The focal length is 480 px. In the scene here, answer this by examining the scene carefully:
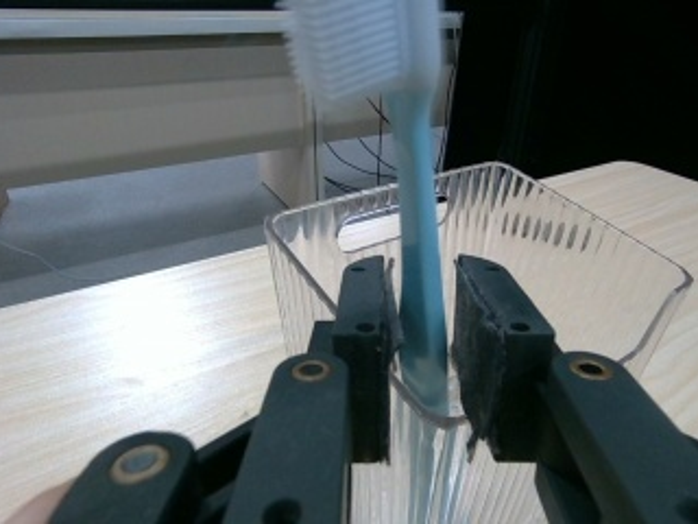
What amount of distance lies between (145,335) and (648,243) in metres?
0.385

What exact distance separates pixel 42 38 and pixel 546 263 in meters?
1.355

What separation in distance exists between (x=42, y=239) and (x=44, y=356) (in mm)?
1718

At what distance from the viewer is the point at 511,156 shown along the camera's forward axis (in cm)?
137.4

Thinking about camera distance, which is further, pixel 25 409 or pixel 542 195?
pixel 25 409

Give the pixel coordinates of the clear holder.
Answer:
[579, 249]

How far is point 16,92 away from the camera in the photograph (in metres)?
1.197

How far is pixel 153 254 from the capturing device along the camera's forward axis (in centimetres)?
163.2

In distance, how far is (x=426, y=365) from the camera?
0.311ft

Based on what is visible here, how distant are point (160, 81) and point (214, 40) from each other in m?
0.186

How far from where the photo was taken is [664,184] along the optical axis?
488mm

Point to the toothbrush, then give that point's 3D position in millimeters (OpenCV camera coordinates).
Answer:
(417,219), at (13, -8, 89)

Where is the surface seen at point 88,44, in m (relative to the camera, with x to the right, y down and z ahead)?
(-0.639, -0.535, 1.208)

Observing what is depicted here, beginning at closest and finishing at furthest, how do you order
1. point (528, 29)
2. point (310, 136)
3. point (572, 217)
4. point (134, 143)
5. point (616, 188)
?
point (572, 217), point (616, 188), point (528, 29), point (134, 143), point (310, 136)

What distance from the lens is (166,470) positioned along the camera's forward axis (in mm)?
56

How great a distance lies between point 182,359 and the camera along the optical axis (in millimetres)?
268

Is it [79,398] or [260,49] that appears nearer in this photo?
[79,398]

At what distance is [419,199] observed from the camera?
0.089 metres

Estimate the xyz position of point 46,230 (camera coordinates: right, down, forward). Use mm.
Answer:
(-1085, -114, 1782)
